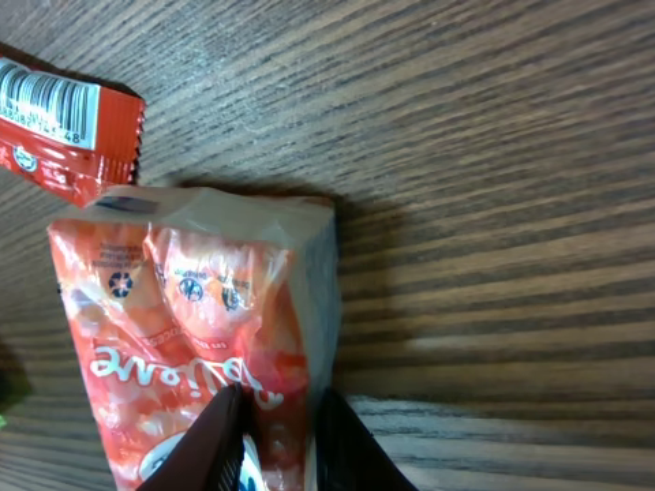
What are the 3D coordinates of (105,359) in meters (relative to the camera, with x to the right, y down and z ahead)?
(-0.046, 0.024, 0.087)

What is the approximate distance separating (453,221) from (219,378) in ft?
0.170

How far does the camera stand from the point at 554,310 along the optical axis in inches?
3.14

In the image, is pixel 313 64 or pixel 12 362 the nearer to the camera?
pixel 313 64

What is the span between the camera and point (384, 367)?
97mm

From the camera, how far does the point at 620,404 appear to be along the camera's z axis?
8.1cm

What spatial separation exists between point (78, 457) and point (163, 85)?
162 millimetres

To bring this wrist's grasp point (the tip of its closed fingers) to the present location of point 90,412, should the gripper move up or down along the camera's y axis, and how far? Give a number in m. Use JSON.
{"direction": "down", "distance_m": 0.028}

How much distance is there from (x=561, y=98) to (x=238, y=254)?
0.176 feet

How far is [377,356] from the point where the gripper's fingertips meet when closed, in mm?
24

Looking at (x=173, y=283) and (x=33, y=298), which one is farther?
(x=33, y=298)

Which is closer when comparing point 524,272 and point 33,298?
point 524,272

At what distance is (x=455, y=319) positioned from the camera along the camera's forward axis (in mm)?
87

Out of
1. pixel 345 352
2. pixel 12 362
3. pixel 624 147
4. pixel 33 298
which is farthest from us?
pixel 12 362

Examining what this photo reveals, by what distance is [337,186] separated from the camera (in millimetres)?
87

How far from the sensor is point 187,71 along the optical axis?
0.296 ft

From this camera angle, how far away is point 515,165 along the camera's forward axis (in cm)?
7.4

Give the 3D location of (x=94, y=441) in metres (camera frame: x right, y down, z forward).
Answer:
(-0.090, 0.076, 0.162)

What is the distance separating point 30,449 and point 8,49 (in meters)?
0.178

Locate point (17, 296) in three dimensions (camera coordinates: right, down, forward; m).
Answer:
(-0.113, 0.019, 0.149)

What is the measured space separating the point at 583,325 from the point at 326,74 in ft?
0.202

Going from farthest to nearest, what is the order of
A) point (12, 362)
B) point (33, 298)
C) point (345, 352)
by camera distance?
1. point (12, 362)
2. point (33, 298)
3. point (345, 352)

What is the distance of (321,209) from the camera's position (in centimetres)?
8.6

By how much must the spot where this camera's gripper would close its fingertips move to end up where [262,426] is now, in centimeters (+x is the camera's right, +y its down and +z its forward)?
(-0.1, -0.2, -1.5)

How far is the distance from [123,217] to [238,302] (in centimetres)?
2.9

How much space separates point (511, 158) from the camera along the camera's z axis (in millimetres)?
74

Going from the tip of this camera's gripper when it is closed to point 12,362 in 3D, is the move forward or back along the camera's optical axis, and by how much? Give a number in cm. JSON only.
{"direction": "forward", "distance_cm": 7.4}
